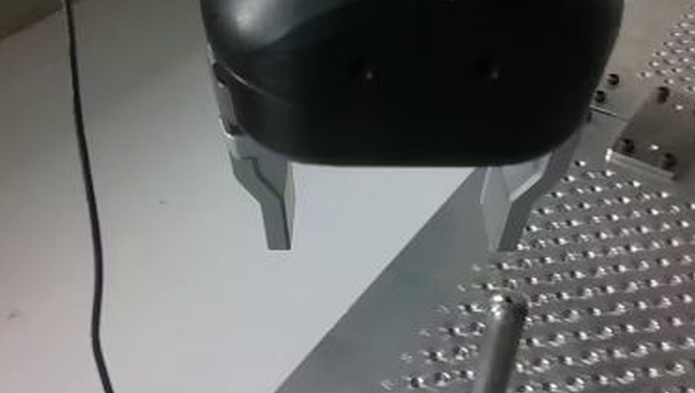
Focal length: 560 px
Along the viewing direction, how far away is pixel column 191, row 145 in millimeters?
1538mm
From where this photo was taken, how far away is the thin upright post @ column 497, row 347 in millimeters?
177mm
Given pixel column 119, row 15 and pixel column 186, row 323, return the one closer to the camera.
pixel column 186, row 323
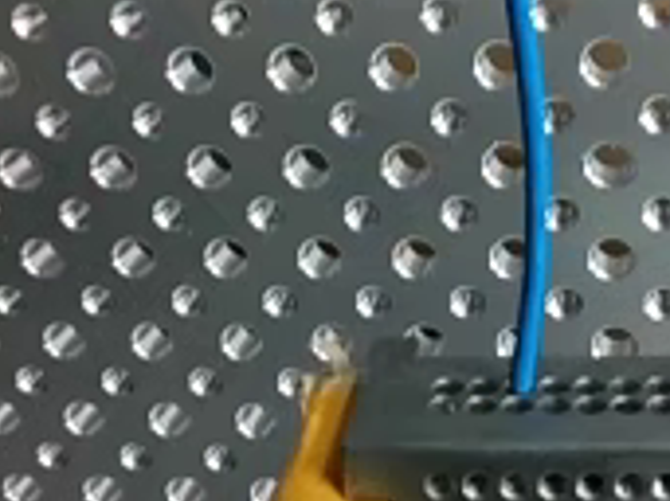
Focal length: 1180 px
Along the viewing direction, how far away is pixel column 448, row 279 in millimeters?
241mm
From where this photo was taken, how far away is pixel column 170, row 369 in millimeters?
269mm
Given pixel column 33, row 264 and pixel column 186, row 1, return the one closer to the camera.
pixel column 186, row 1
